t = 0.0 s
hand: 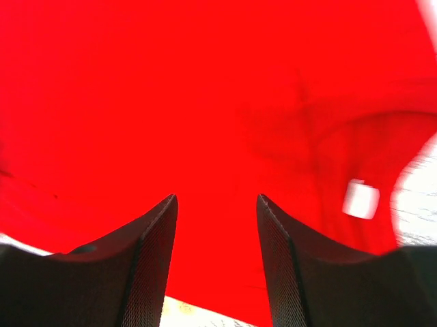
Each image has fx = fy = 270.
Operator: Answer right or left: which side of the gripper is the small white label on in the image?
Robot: right
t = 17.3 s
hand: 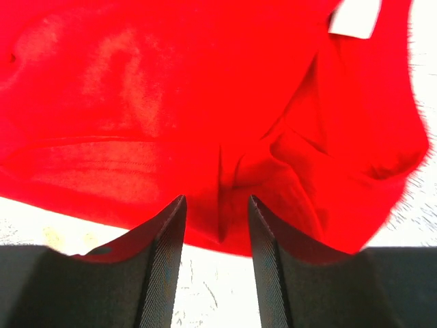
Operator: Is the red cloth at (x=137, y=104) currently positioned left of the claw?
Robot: Yes
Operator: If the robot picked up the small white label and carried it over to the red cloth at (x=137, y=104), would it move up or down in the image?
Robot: down
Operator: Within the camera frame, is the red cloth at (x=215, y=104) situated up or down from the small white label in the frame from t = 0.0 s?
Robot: up
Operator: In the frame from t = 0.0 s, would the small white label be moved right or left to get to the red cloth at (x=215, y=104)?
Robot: left
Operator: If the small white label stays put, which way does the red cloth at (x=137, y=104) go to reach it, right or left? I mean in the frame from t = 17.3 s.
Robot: right
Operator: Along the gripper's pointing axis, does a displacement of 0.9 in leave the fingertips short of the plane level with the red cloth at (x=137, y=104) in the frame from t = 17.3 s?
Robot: Yes
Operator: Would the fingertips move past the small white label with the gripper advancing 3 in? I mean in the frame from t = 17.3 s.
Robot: Yes
